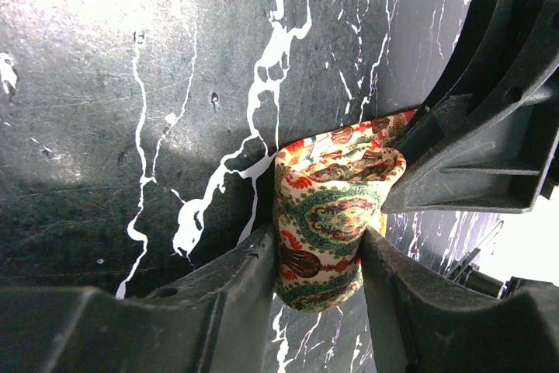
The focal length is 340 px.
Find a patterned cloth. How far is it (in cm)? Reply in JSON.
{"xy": [339, 169], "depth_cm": 15.7}
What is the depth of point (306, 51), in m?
0.135
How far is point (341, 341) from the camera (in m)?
0.254
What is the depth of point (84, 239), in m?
0.091
